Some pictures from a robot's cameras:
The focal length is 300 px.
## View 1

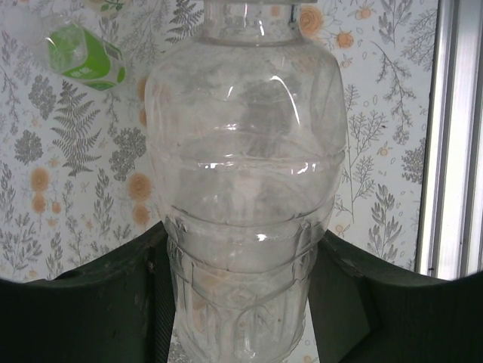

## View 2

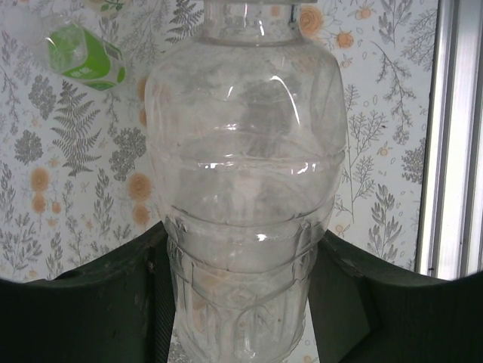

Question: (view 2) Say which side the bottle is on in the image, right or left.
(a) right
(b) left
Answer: b

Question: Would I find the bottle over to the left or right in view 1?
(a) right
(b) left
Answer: b

